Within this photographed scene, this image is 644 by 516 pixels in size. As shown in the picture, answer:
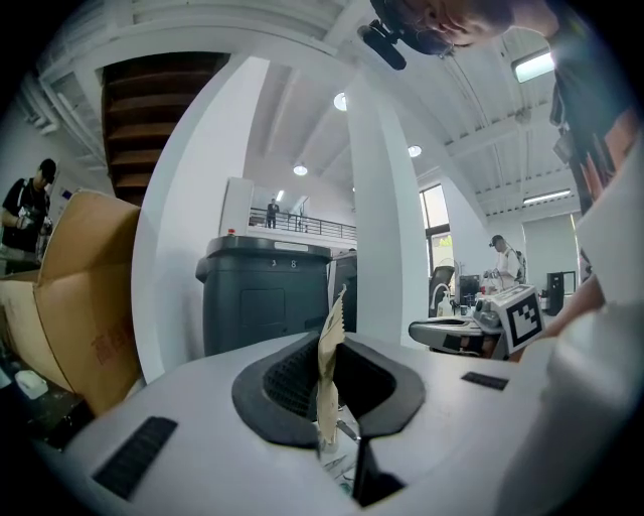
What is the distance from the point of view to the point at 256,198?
18.687 ft

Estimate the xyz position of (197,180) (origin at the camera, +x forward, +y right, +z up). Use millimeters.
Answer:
(562, -604, 369)

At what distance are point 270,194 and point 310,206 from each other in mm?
1785

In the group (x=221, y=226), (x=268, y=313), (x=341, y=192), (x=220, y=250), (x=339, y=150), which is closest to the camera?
(x=220, y=250)

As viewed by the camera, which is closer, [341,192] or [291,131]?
[291,131]

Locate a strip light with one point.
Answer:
(533, 66)

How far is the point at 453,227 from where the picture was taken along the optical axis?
4141 mm

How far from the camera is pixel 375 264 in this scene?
1.933 ft

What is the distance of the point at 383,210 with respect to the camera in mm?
558

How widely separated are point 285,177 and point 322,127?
247.0cm

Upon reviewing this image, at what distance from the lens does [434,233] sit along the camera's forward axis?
4824mm

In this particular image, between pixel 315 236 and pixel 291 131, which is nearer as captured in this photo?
pixel 291 131

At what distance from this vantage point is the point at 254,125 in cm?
370.0

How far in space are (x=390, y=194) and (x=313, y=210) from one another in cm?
604.7

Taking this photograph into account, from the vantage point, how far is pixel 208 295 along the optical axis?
1.438 feet

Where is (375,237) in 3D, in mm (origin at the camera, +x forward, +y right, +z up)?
(597, 216, 82)

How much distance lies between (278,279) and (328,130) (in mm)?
5380

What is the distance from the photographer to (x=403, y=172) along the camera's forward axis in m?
0.555
